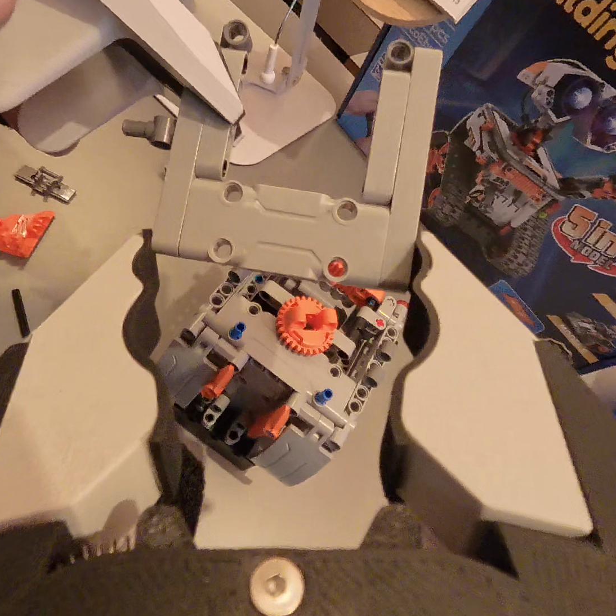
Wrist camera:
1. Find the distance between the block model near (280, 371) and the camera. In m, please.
0.205 m
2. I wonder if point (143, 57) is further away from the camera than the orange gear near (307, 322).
No
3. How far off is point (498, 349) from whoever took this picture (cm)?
9.0 cm
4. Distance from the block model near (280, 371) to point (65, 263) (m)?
0.172 m
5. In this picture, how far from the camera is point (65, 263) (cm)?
28.1 cm
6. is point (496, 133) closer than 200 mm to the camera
No
